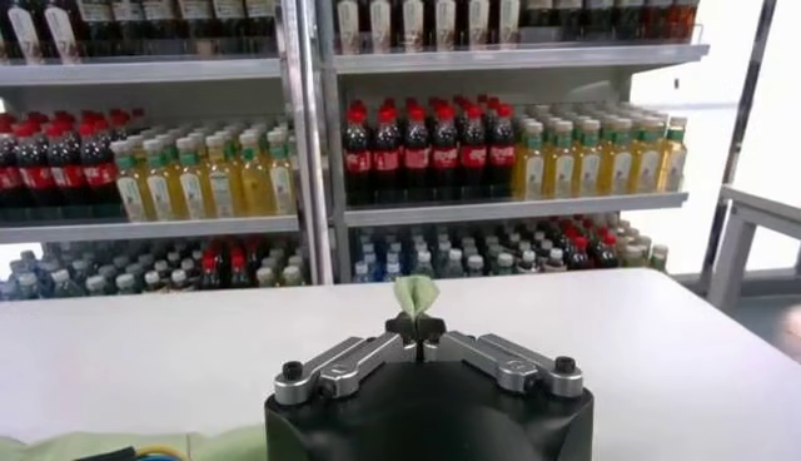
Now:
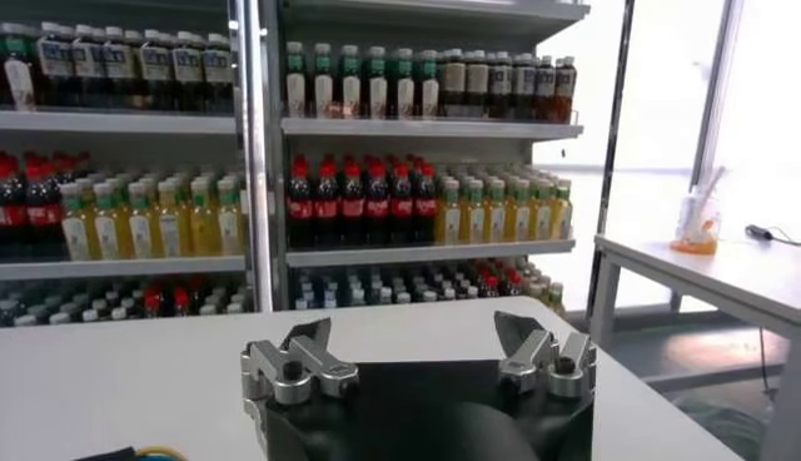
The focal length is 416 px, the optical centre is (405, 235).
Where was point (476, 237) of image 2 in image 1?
[562, 190]
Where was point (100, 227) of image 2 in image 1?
[153, 186]
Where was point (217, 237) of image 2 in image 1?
[270, 194]
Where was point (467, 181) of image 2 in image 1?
[552, 122]
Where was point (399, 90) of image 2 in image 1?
[471, 13]
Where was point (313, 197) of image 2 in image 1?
[371, 147]
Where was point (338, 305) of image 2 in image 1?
[401, 269]
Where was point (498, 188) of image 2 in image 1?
[592, 130]
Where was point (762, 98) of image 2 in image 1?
out of view
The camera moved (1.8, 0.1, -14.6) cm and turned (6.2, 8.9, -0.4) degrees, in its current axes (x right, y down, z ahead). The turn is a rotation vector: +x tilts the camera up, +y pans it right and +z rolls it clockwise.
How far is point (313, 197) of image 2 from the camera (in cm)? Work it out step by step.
Same point in image 1: (371, 147)
Lens distortion: small
With the camera's turn undone = (371, 147) rotated by (-6.2, -8.9, 0.4) degrees = (306, 191)
Shift in x = 306 - 313 = -7 px, too small to triangulate
Estimated depth ≈ 114.9 cm
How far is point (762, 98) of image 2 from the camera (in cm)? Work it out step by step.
Same point in image 1: out of view, so can't triangulate
Estimated depth ≈ 209.6 cm
